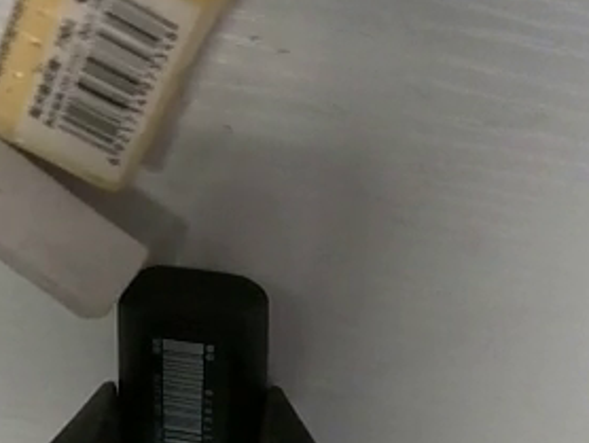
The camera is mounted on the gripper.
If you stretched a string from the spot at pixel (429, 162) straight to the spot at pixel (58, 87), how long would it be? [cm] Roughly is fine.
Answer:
around 5cm
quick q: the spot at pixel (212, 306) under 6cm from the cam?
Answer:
no
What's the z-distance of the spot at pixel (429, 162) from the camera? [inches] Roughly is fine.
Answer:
around 5in
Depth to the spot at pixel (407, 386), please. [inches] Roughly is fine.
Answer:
around 6in
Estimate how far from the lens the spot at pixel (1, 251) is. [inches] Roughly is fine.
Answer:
around 4in
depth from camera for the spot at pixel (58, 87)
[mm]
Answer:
around 107mm
